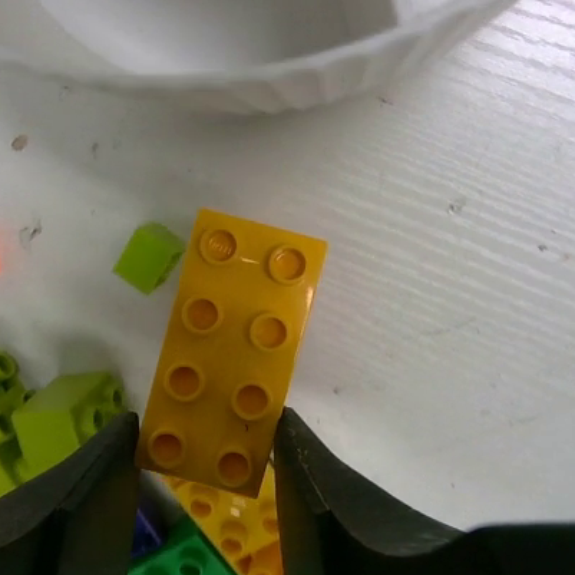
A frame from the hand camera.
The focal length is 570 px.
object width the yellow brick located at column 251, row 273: 1.2 inches
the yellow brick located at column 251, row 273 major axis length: 2.4 inches
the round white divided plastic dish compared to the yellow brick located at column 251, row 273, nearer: the yellow brick
